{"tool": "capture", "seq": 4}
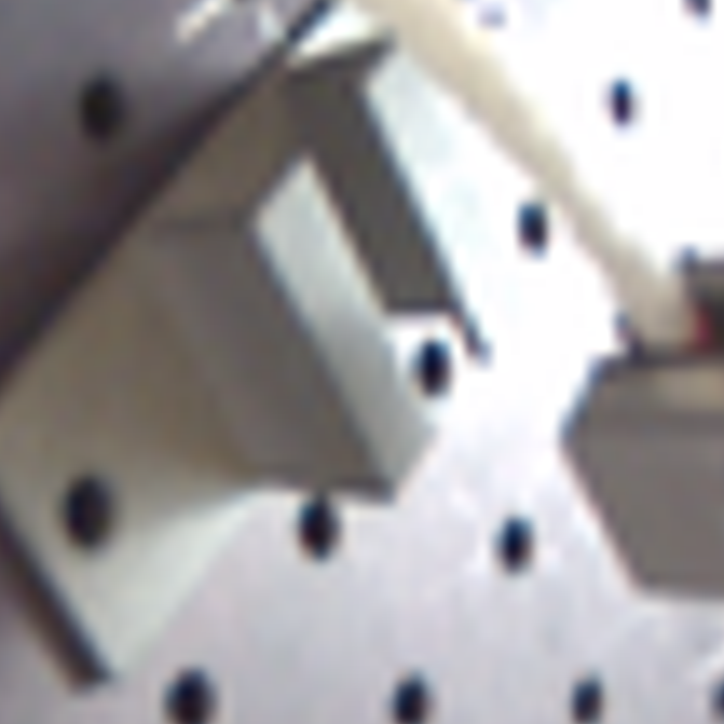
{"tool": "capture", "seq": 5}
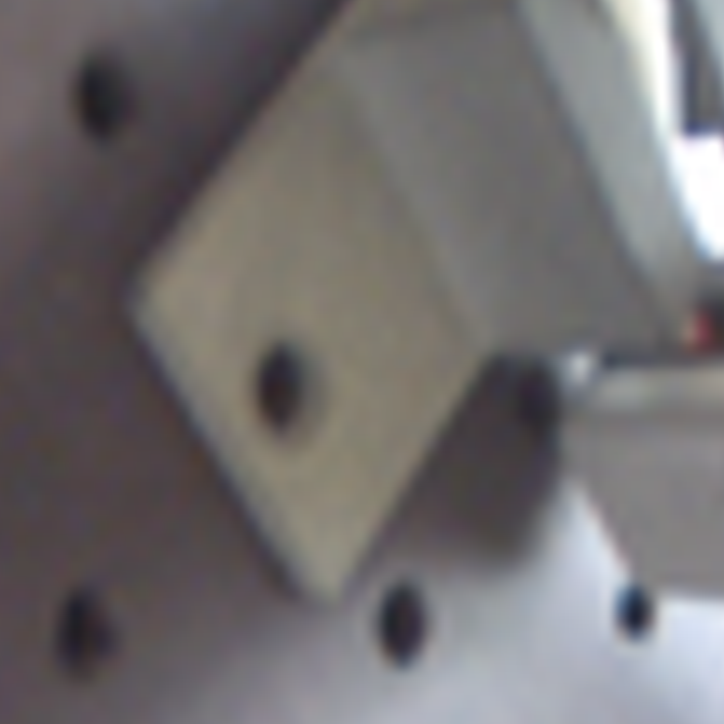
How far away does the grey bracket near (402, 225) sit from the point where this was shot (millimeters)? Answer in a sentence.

I'd estimate 140 mm.

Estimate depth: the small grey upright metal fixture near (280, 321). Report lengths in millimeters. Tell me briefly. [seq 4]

153 mm, roughly.

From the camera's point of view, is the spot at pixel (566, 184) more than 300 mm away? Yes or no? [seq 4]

no

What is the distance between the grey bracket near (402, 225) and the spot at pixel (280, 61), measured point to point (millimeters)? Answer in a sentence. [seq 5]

The distance is about 17 mm.

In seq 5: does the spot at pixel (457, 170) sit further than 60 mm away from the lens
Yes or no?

yes

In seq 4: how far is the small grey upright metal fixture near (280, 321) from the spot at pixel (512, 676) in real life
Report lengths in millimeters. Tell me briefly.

72 mm or so.

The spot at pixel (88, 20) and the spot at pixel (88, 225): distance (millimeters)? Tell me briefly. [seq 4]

Approximately 18 mm.

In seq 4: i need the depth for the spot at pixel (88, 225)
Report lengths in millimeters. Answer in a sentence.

It's 165 mm away.

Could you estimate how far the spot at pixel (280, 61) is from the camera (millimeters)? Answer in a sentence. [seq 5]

I'd estimate 134 mm.

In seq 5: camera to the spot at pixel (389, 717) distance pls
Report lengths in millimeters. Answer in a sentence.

It's about 143 mm away.

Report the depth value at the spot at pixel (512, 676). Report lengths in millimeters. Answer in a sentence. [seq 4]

It's 206 mm away.

